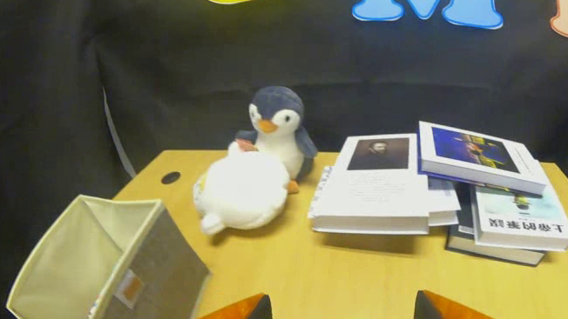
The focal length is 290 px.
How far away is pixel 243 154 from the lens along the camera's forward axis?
0.520 m

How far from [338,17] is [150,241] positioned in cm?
63.9

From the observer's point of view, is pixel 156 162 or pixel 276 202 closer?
pixel 276 202

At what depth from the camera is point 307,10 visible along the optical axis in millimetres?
612

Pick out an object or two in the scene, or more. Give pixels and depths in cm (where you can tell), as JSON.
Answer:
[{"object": "white plush toy", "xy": [240, 192], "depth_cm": 46.6}, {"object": "table", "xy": [344, 280], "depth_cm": 37.4}, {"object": "penguin toy", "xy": [280, 125], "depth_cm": 52.7}, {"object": "storage box", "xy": [104, 272]}]

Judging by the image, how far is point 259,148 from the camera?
1.909ft

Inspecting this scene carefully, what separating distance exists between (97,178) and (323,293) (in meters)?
1.005

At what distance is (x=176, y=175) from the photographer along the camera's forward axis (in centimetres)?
76.9

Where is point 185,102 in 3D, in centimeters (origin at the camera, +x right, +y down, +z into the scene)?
(-31.9, -21.3, 86.7)

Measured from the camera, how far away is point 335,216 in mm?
390

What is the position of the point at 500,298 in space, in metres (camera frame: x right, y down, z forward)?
(0.286, 0.215, 0.259)

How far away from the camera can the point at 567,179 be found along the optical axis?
16.55 inches

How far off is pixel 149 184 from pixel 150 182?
1.5 centimetres

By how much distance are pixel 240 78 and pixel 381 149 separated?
462mm

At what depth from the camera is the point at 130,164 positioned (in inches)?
43.56

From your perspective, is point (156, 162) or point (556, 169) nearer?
point (556, 169)

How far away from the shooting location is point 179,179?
0.741 m
